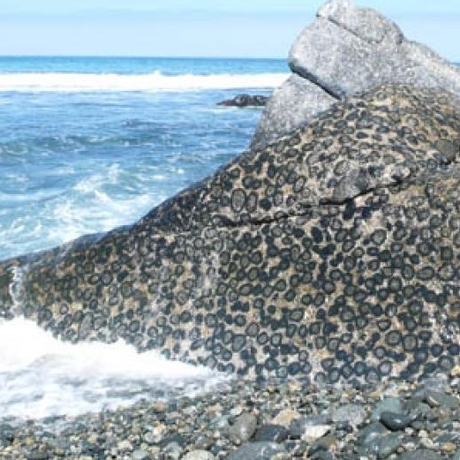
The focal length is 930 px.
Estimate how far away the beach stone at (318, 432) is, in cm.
452.0
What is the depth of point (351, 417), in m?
4.695
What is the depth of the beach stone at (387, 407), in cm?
473.4
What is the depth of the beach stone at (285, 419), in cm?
482.4
